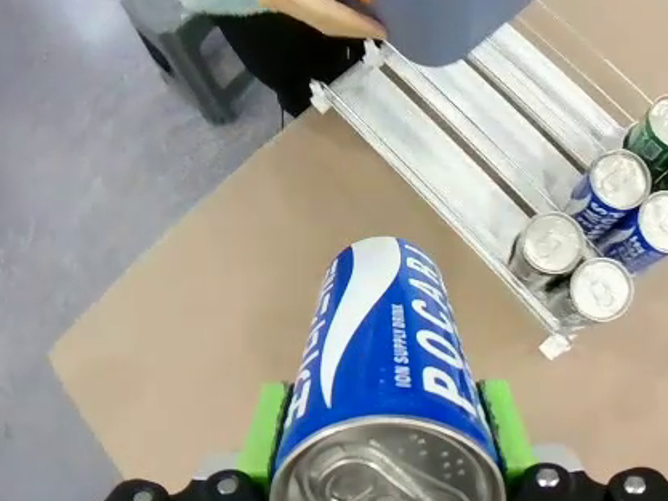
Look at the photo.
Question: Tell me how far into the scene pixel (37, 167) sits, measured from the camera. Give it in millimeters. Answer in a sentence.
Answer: The estimated depth of pixel (37, 167) from the camera is 1737 mm.

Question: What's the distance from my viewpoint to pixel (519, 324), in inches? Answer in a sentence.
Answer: The distance between the lens and pixel (519, 324) is 21.7 in.

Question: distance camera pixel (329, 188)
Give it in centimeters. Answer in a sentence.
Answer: From the viewpoint of this photo, pixel (329, 188) is 61.4 cm away.

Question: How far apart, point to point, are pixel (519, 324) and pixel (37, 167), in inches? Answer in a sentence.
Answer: The Euclidean distance from pixel (519, 324) to pixel (37, 167) measures 67.1 in.

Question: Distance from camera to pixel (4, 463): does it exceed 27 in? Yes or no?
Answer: yes

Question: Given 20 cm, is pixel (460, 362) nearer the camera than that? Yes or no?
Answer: yes

